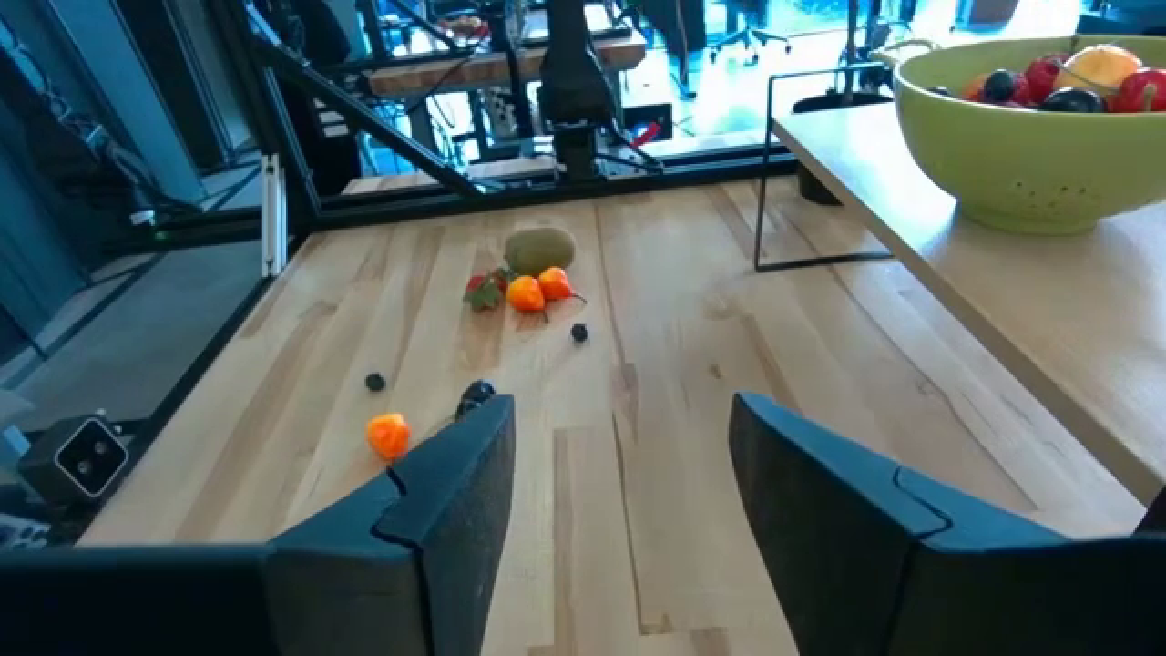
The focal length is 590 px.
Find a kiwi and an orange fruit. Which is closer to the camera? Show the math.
Kiwi: pixel (540, 246), depth ≈ 58.5 cm
Orange fruit: pixel (387, 430), depth ≈ 40.8 cm
Depths: 40.8 < 58.5
Answer: orange fruit
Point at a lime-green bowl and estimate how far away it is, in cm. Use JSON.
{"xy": [1046, 172], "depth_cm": 24.6}
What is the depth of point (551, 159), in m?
0.844
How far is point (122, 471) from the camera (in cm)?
42.8
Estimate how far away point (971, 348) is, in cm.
44.5
